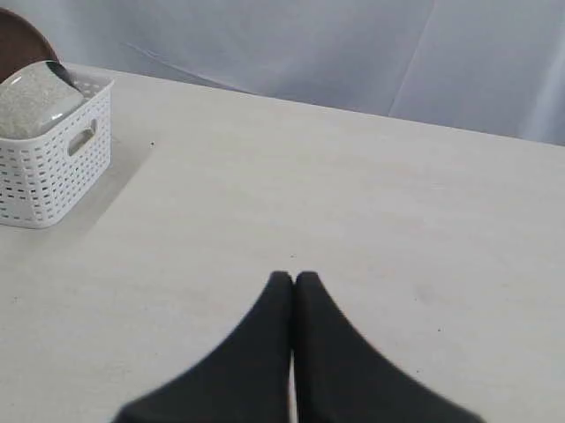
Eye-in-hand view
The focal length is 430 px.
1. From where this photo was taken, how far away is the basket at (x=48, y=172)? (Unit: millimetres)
365 mm
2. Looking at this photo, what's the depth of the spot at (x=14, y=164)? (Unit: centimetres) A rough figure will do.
36 cm
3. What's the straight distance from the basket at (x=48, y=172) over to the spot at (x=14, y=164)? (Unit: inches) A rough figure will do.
1 in
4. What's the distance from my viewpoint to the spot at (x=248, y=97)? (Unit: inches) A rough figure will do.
27 in
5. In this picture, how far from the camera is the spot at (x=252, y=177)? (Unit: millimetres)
491 mm
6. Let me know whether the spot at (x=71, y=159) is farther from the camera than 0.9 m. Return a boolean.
false
